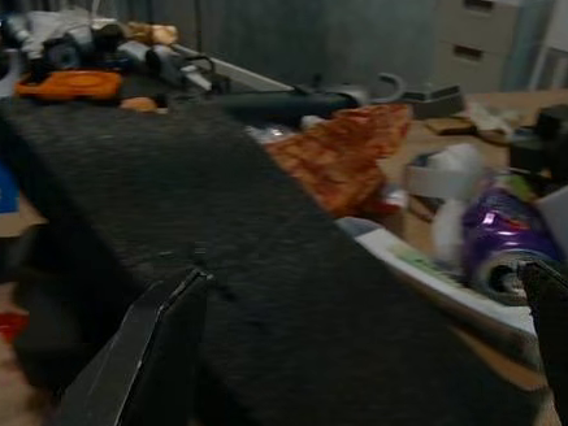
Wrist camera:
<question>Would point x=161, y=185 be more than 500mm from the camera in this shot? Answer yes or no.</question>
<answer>no</answer>
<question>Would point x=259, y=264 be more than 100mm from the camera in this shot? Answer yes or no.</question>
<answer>yes</answer>
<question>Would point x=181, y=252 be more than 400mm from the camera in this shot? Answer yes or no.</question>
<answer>no</answer>
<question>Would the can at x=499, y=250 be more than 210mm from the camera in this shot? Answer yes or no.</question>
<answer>yes</answer>
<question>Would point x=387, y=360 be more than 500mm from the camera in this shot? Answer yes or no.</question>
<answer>no</answer>
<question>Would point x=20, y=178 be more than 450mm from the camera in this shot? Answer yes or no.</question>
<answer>no</answer>
